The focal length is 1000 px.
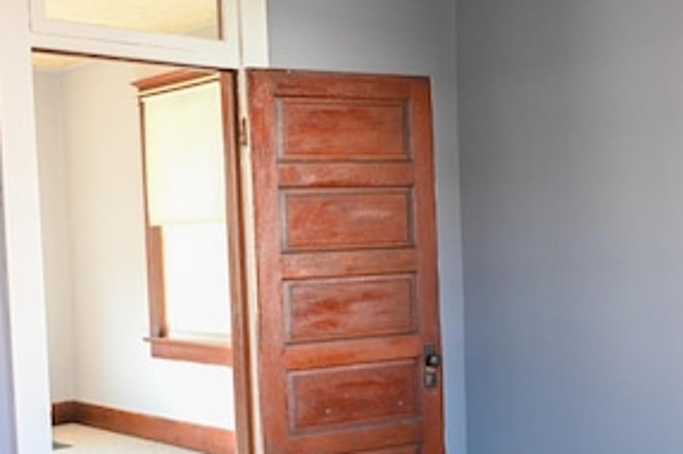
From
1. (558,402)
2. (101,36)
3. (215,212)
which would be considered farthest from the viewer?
(215,212)

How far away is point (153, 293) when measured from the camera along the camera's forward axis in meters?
7.15

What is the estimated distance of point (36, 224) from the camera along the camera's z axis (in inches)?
140

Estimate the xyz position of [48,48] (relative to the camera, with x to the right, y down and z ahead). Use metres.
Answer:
(-1.01, -0.62, 3.64)

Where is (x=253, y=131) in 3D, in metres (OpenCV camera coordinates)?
(-0.34, -0.37, 4.05)

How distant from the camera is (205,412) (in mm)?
6642

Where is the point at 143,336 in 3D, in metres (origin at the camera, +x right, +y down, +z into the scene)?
(-1.38, 0.78, 7.21)

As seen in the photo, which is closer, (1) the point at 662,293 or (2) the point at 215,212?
(1) the point at 662,293

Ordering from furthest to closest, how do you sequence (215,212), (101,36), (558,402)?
(215,212), (558,402), (101,36)

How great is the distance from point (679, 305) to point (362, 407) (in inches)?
54.0

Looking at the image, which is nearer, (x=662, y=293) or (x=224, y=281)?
(x=662, y=293)

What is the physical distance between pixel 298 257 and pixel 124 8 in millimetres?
1203

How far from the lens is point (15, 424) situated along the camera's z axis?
3.49 metres

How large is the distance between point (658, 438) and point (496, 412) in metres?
0.91

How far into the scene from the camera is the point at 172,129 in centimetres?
692

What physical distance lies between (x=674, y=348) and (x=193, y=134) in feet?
12.5

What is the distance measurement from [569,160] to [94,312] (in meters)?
4.57

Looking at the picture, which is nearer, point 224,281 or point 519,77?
point 519,77

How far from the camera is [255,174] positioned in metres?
4.04

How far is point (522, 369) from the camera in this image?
457 centimetres

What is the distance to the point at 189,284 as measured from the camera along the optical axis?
22.8 feet

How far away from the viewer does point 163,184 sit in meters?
7.03

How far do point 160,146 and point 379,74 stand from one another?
2.97 m
